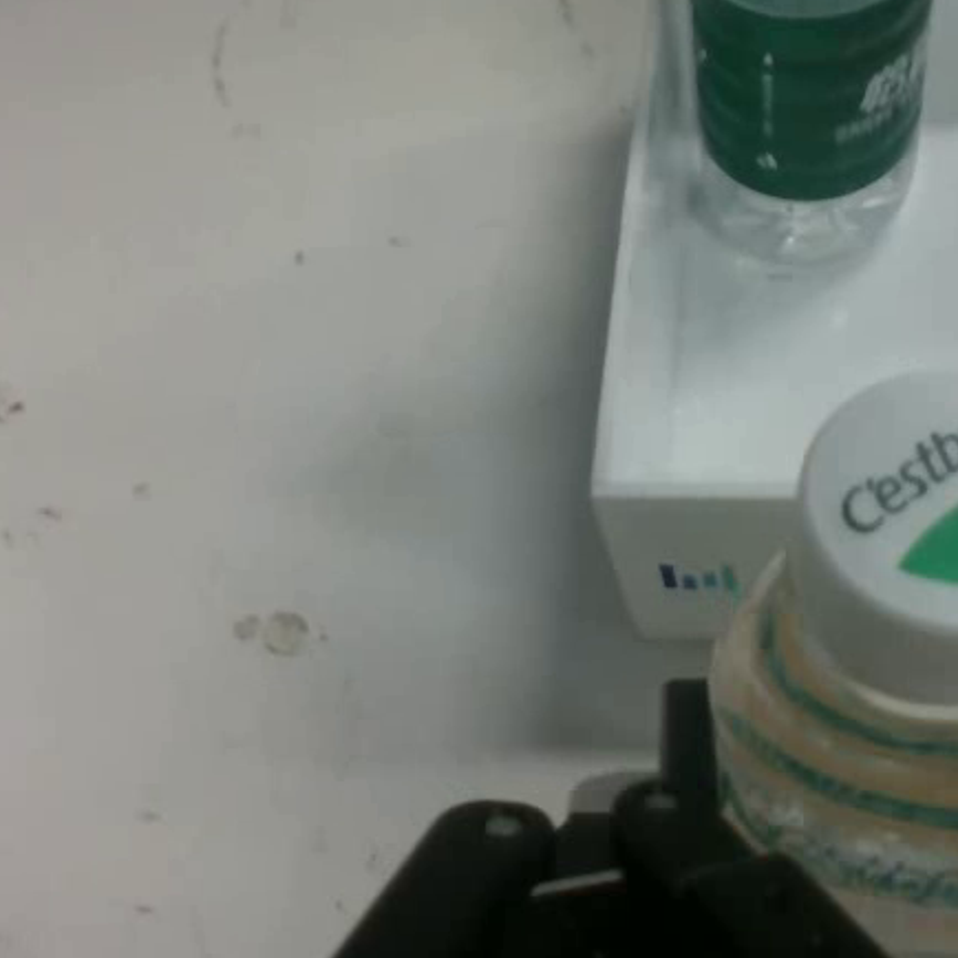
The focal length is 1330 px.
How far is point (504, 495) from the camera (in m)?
0.37
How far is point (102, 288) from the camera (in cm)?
42.1
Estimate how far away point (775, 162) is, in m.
0.35
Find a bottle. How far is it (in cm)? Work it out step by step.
Pixel: (811, 65)
Opposite edges: (698, 120), (917, 120)
Span in the image = 917 - 698 = 219 px
Physical span ≈ 5.7 cm
Depth = focal length · physical span / span in the image = 1330 · 5.7 / 219 = 34.6 cm
